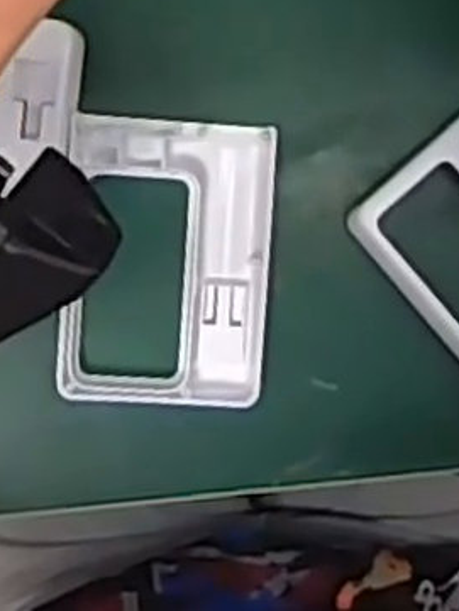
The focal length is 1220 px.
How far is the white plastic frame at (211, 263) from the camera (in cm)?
40.5
